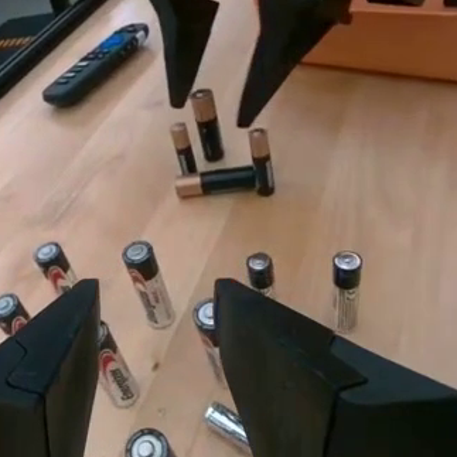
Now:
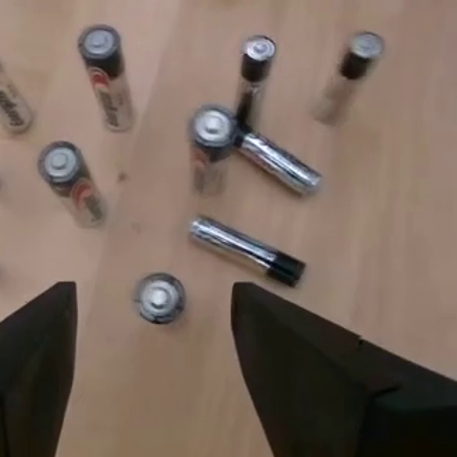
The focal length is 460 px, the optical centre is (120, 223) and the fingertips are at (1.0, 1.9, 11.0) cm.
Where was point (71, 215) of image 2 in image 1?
[105, 392]
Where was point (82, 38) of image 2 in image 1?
[126, 249]
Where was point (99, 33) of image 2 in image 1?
[138, 246]
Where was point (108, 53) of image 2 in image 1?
[142, 259]
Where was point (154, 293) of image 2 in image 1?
[142, 445]
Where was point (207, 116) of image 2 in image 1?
[206, 306]
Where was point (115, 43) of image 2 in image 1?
[148, 252]
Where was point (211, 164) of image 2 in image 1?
[215, 349]
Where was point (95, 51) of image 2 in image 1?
[133, 258]
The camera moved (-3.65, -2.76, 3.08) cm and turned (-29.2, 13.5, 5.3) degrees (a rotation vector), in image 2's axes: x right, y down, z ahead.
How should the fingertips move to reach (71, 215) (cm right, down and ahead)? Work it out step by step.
Same point in image 1: (105, 392)
Lens distortion: small
Corrected for the turn = (105, 392) rotated by (29.2, -13.5, -5.3) degrees = (0, 156)
Parallax in x = 0 − 71 = -71 px
Pixels from centre = 0 − 120 = -120 px
Depth = (focal length × move right − pixels from centre × move ahead) / parallax = (460 × (-3.65) − (-120) × 3.08) / (-71) = (-1679 − (-369.6)) / (-71) = -1309.4 / (-71) = 18.4 cm
Right of the camera = (x − centre x) × depth / focal length = (71 − 120) × 18.4 / 460 = -2.0 cm
Down from the camera = (y − centre y) × depth / focal length = (215 − 223) × 18.4 / 460 = -0.3 cm
From the fingertips = (right, down, depth) − fingertips = (-2.0, -0.3, 18.4) − (1.0, 1.9, 11.0) = (-3.0, -2.2, 7.4) cm
If I closed now, would that point be between the fingertips? no
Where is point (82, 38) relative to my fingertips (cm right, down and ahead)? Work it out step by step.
Same point in image 1: (126, 249)
Lens distortion: small
Corrected for the turn = (126, 249) rotated by (29.2, -13.5, -5.3) degrees = (-2, 0)
Parallax in x = -2 − 82 = -84 px
Pixels from centre = -2 − 120 = -122 px
Depth = (focal length × move right − pixels from centre × move ahead) / parallax = (460 × (-3.65) − (-122) × 3.08) / (-84) = (-1679 − (-375.76)) / (-84) = -1303.24 / (-84) = 15.5 cm
Right of the camera = (x − centre x) × depth / focal length = (82 − 120) × 15.5 / 460 = -1.3 cm
Down from the camera = (y − centre y) × depth / focal length = (38 − 223) × 15.5 / 460 = -6.2 cm
From the fingertips = (right, down, depth) − fingertips = (-1.3, -6.2, 15.5) − (1.0, 1.9, 11.0) = (-2.3, -8.1, 4.5) cm
If I closed now, would that point be between the fingertips? no
